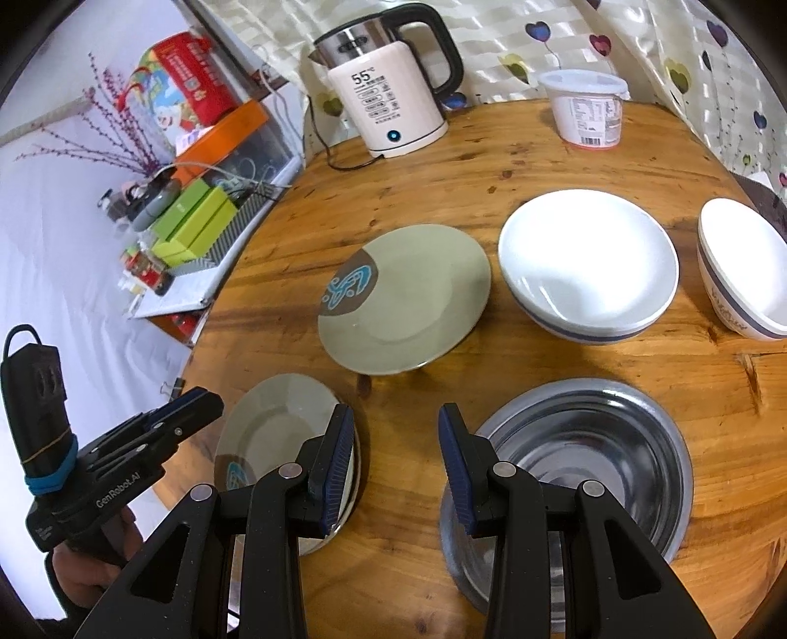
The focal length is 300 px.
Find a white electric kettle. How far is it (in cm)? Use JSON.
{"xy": [381, 83], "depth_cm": 31.6}
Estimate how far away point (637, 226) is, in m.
0.136
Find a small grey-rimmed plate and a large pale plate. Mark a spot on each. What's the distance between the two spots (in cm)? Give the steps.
Small grey-rimmed plate: at (411, 294), depth ≈ 24.8 cm
Large pale plate: at (288, 409), depth ≈ 23.6 cm
Offset across the image ≈ 14.0 cm
Depth offset = 24.8 - 23.6 = 1.2 cm
Distance = √(offset across the image² + depth offset²) = √(14.0² + 1.2²) = 14.1 cm
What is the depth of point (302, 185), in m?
0.525
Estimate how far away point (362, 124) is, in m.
0.388
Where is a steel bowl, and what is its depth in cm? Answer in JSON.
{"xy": [569, 431], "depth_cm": 14.0}
